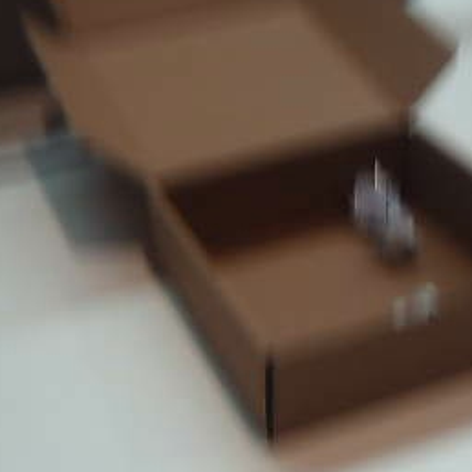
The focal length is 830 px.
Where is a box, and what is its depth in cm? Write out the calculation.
Location: (242, 68)
Opposite edges: (152, 245), (446, 63)
Apparent span = sqrt((446 - 152)^2 + (245 - 63)^2) = 346 px
Real span ≈ 25.6 cm
Distance = focal length * real span / apparent span = 830 * 25.6 / 346 = 61.4 cm
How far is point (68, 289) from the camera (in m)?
0.57
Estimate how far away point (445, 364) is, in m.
0.47
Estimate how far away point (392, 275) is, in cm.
56.4
